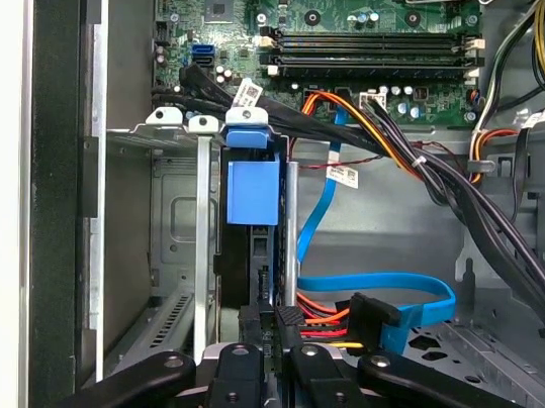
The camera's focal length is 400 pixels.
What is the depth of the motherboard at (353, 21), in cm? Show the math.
True size ≈ 24.4 cm
Edge pixels: (157, 13), (480, 27)
Size in the image = √((480 - 157)² + (27 - 13)²) = 323 px
Depth = focal length × true size / size in the image = 400 × 24.4 / 323 = 30.2 cm
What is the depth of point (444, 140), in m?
0.306
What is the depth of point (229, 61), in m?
0.305
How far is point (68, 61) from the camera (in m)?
0.151
